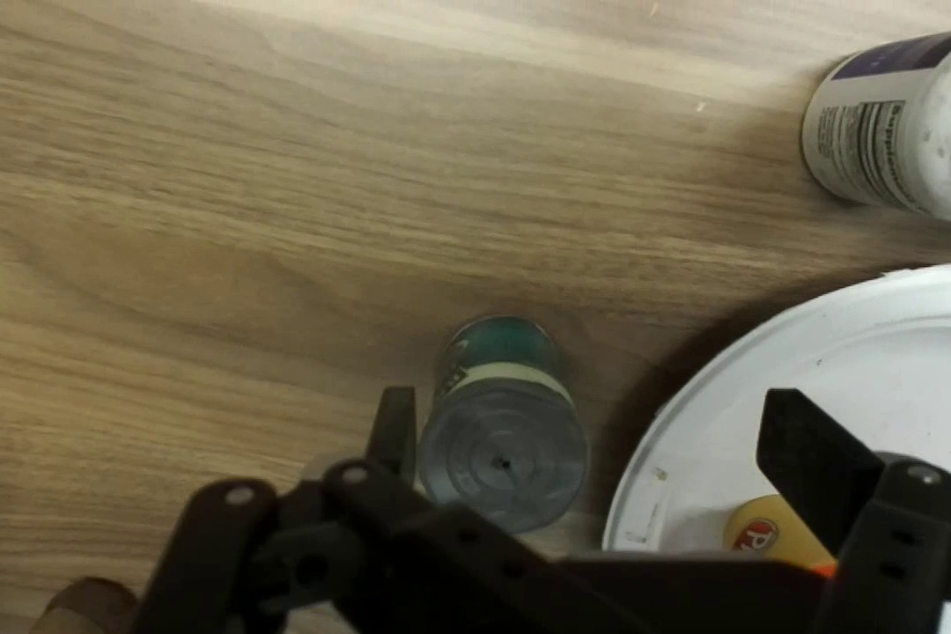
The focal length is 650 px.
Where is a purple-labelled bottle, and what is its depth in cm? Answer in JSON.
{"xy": [888, 132], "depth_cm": 15.7}
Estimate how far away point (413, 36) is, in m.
0.201
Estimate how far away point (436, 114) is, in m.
0.207
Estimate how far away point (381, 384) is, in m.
0.234
